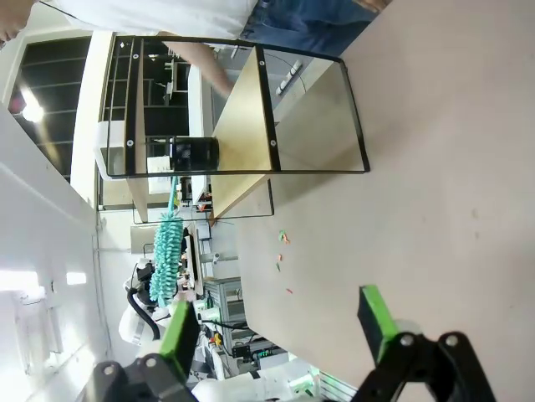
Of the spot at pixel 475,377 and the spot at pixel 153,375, the spot at pixel 475,377 is lower.
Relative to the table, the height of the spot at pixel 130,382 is 327 mm.
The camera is 310 mm above the table.
